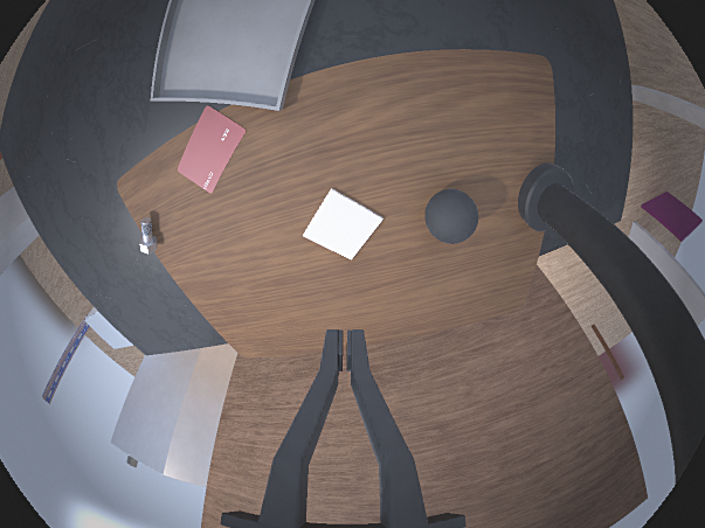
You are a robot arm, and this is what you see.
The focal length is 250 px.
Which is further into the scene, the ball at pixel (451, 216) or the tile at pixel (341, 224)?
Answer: The tile is the more distant one.
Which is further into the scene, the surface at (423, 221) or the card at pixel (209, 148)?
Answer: The surface at (423, 221) is the more distant one.
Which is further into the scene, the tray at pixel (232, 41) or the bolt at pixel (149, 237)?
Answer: The bolt is the more distant one.
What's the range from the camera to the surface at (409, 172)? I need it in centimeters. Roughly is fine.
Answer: 24 centimeters from the camera.
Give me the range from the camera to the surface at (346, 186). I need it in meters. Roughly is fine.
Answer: 0.25 meters or so.
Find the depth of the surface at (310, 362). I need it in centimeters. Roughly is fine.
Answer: Roughly 76 centimeters from the viewpoint.
